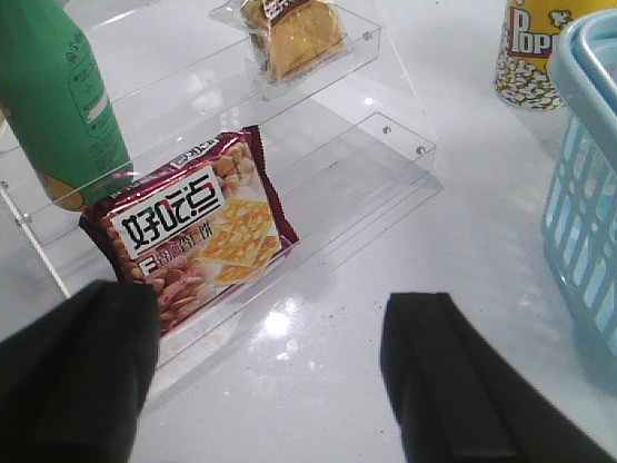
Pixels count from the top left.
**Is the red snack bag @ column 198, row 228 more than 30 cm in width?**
No.

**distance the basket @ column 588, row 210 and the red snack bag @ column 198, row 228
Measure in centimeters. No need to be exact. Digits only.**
27

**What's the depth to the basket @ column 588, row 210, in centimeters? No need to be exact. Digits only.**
37

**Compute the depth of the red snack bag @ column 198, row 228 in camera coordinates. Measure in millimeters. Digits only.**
396

